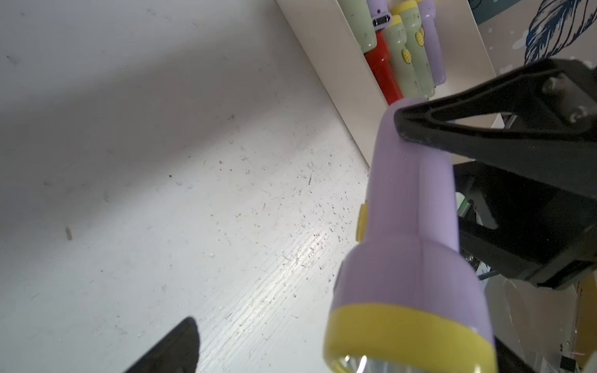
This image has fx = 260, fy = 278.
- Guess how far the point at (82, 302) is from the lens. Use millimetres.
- 189 mm
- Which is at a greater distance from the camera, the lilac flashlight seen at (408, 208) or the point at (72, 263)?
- the point at (72, 263)
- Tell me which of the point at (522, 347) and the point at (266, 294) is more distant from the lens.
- the point at (522, 347)
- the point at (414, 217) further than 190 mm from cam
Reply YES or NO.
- NO
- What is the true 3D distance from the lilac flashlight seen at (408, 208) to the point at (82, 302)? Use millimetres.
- 213 mm
